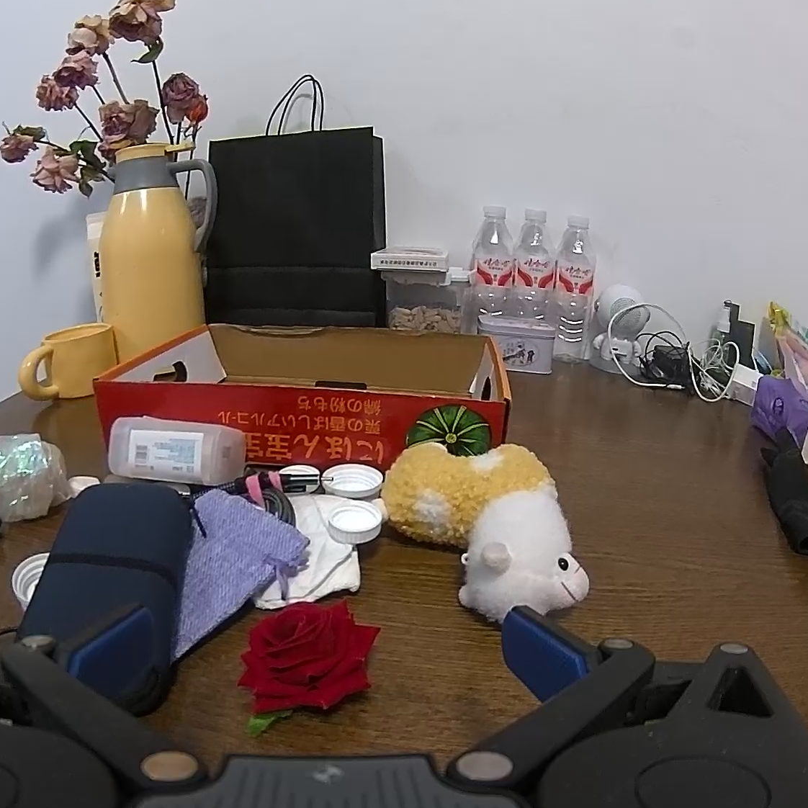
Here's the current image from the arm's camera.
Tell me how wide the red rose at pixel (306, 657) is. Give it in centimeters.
~5.1 centimeters.
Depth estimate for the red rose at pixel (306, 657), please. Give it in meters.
~0.205 meters.
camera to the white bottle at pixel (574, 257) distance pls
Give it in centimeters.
~67.8 centimeters.
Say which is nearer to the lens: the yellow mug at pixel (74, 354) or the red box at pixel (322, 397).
The red box.
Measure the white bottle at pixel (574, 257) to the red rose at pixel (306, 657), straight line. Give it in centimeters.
~72.1 centimeters.
